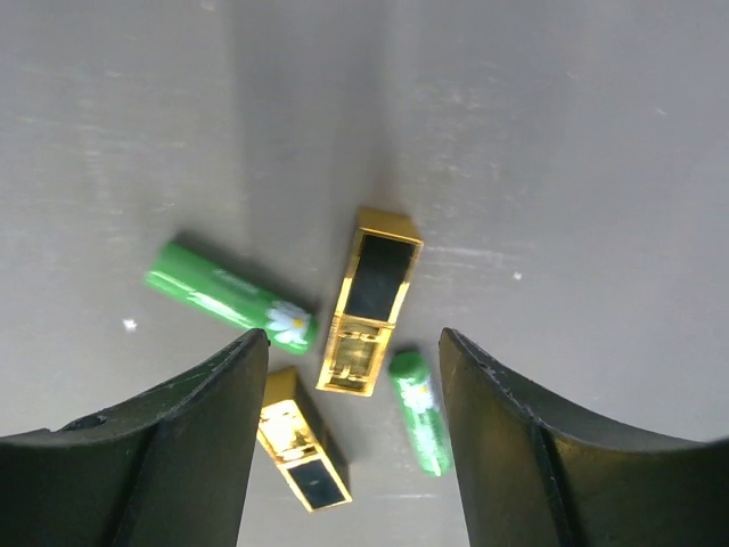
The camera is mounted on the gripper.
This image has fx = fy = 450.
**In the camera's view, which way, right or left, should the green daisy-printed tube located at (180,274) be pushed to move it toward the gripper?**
right

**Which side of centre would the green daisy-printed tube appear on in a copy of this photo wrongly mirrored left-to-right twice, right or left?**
left

